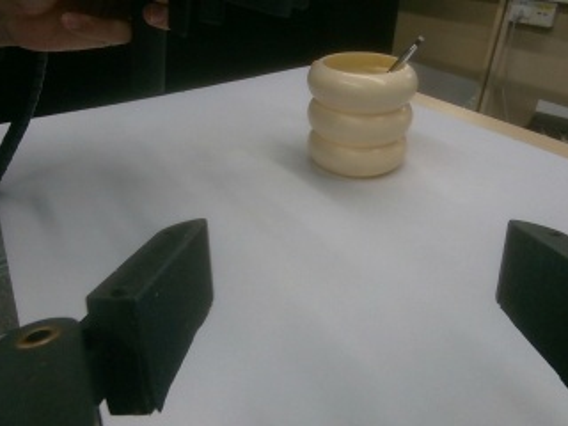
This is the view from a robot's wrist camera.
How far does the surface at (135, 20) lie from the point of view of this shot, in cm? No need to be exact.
28cm
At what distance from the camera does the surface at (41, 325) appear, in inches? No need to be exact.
3in
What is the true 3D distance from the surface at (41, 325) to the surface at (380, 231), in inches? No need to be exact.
11in
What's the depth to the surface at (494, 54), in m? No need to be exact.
1.40m
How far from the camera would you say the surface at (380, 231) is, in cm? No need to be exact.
31cm
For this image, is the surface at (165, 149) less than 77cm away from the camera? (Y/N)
Y
